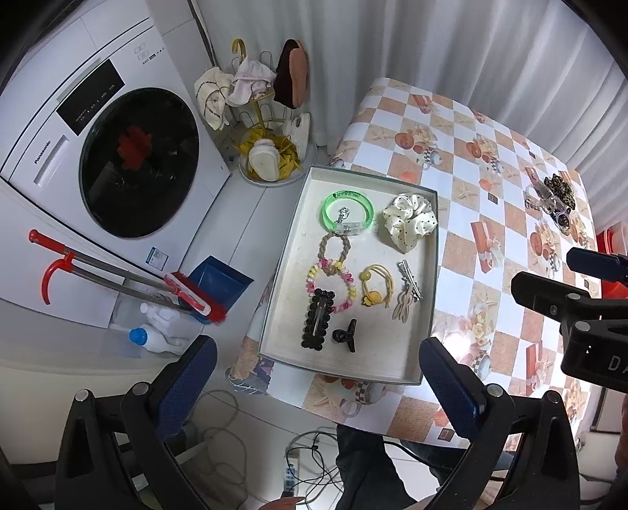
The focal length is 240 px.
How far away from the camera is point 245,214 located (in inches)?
41.21

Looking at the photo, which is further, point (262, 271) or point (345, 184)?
point (262, 271)

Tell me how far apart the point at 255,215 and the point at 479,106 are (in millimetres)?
1039

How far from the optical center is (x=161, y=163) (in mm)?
633

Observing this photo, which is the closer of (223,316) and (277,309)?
(277,309)

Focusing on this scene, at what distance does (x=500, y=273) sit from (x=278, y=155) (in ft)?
2.939

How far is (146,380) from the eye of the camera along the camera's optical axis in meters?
0.496

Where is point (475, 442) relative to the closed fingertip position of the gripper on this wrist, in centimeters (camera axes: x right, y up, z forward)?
(4.6, -1.5, -8.7)

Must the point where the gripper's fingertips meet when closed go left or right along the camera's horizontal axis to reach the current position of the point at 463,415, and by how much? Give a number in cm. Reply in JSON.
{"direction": "right", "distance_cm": 5.3}

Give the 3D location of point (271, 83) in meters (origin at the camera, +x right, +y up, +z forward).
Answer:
(-0.163, 0.670, 0.681)

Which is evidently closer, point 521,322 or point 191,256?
point 521,322

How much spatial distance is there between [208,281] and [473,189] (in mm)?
969

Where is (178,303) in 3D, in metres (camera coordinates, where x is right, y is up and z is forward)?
(-0.506, -0.132, 0.777)

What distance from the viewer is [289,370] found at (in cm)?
30.9

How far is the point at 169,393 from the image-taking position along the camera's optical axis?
6.5 cm

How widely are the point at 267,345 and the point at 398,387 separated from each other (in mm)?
191

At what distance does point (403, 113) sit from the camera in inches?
17.90

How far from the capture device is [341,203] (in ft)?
1.230

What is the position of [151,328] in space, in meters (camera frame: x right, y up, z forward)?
(-0.594, -0.218, 0.702)

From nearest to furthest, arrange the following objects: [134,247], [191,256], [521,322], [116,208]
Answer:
[521,322]
[116,208]
[134,247]
[191,256]

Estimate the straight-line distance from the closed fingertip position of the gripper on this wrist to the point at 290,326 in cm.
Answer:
20.2

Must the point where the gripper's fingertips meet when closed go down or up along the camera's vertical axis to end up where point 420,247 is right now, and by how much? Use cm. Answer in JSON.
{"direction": "up", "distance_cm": 6.6}

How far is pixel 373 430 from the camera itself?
27.5 cm

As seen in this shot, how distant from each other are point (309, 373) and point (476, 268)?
0.312 m

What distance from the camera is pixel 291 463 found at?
69.2cm

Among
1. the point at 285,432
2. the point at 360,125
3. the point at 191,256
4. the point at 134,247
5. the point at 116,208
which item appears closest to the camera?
the point at 360,125

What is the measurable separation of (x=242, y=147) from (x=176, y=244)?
60.1 centimetres
